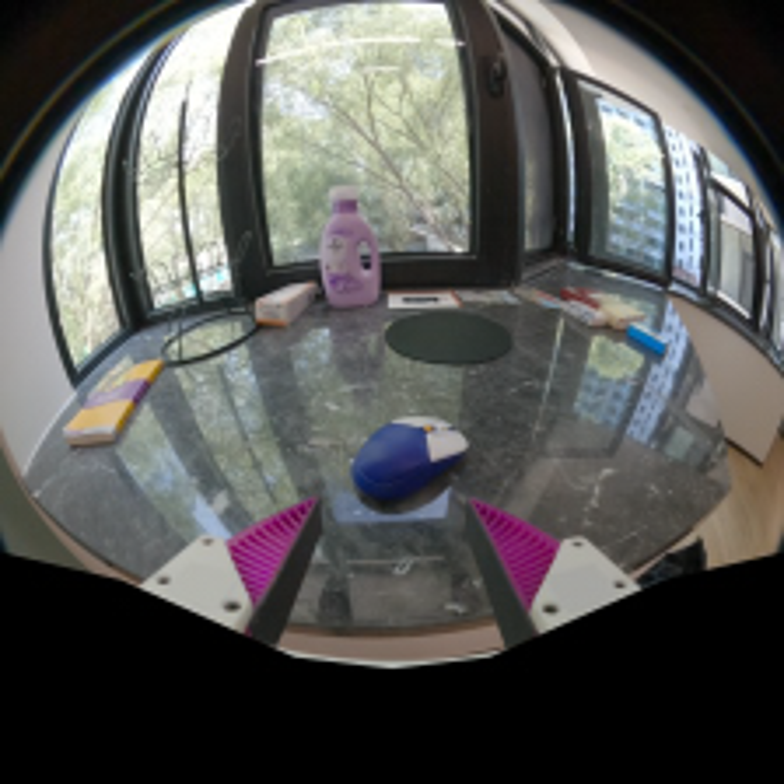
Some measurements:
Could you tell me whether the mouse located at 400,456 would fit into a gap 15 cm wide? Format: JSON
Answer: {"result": true}
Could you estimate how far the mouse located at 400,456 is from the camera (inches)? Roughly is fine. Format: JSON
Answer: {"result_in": 9}
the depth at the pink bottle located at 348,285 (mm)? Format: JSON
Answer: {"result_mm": 623}
